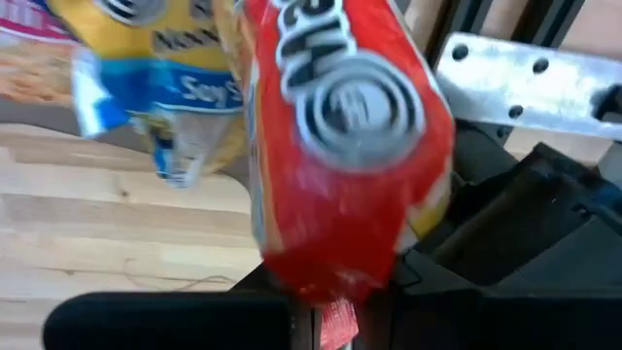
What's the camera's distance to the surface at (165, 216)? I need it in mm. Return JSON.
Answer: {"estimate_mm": 270}
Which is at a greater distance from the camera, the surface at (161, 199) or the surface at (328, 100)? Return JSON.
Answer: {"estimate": "surface at (161, 199)"}
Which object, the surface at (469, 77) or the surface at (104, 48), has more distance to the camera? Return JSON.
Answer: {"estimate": "surface at (469, 77)"}
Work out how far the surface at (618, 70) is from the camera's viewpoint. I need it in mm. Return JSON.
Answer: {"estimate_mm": 208}
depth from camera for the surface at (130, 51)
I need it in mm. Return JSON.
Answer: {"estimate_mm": 111}
